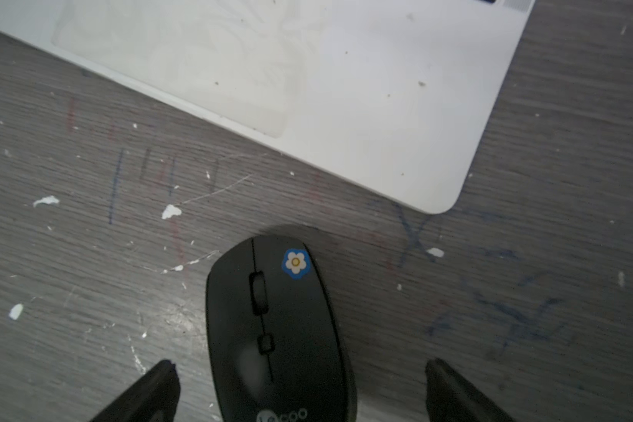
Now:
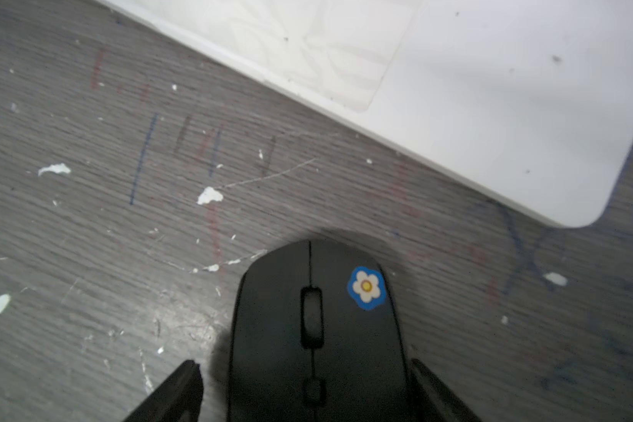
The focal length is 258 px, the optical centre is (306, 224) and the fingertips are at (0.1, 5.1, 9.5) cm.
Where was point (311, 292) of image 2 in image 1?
[257, 275]
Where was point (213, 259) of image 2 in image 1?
[178, 261]
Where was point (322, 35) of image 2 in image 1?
[243, 79]
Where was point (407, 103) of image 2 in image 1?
[312, 128]
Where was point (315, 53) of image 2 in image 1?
[239, 93]
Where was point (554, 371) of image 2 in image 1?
[436, 321]
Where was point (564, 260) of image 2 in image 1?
[441, 237]
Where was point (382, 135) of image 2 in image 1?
[294, 155]
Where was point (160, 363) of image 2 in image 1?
[145, 344]
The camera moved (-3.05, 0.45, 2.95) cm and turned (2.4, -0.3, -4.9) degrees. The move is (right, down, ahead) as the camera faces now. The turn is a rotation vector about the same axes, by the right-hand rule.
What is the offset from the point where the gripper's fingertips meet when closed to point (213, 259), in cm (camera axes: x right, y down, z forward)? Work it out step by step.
Match in image 1: (178, 261)
Lens distortion: small
Corrected for the turn = (178, 261) rotated by (-2.4, 0.3, 4.9) degrees = (176, 261)
Shift in x = 176 − 213 = -37 px
Pixels from centre = 176 − 306 = -130 px
Depth = (focal length × move right − pixels from centre × move ahead) ÷ shift = (258 × (-3.05) − (-130) × 2.95) ÷ (-37) = (-786.9 − (-383.5)) ÷ (-37) = -403.4 ÷ (-37) = 10.9 cm
Right of the camera = (x − centre x) × depth ÷ focal length = (213 − 306) × 10.9 ÷ 258 = -3.9 cm
Down from the camera = (y − centre y) × depth ÷ focal length = (259 − 224) × 10.9 ÷ 258 = 1.5 cm
From the fingertips = (right, down, depth) − fingertips = (-3.9, 1.5, 10.9) − (0.1, 5.1, 9.5) = (-4.0, -3.6, 1.4) cm
If I closed now, would that point be between the fingertips? no
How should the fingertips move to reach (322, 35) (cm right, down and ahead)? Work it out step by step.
Match in image 1: (243, 79)
Lens distortion: small
Corrected for the turn = (243, 79) rotated by (-2.4, 0.3, 4.9) degrees = (258, 88)
Shift in x = 258 − 322 = -64 px
Pixels from centre = 258 − 306 = -48 px
Depth = (focal length × move right − pixels from centre × move ahead) ÷ shift = (258 × (-3.05) − (-48) × 2.95) ÷ (-64) = (-786.9 − (-141.6)) ÷ (-64) = -645.3 ÷ (-64) = 10.1 cm
Right of the camera ≈ 0.7 cm
Down from the camera ≈ -6.9 cm
From the fingertips = (right, down, depth) − fingertips = (0.7, -6.9, 10.1) − (0.1, 5.1, 9.5) = (0.6, -12.0, 0.6) cm
If I closed now, would that point be between the fingertips? no
